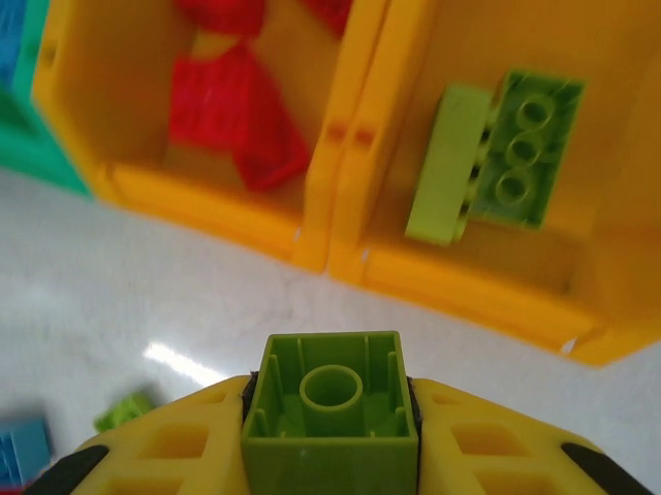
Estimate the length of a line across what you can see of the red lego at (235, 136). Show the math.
Real span ≈ 6.5 cm
Edges: (197, 61), (262, 189)
Span in pixels = √((262 - 197)² + (189 - 61)²) = 144 px
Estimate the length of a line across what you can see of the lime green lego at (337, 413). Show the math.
Real span ≈ 2.9 cm
Edges: (248, 413), (412, 413)
Span in pixels = 412 - 248 = 164 px
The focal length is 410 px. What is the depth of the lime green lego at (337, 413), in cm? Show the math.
Depth = focal length × real span / span in pixels = 410 × 2.9 / 164 = 7.2 cm
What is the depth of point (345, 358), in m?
0.093
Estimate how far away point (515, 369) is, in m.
0.200
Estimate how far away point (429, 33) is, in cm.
17.5
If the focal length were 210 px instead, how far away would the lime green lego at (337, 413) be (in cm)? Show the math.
Depth = focal length × real span / span in pixels = 210 × 2.9 / 164 = 3.7 cm
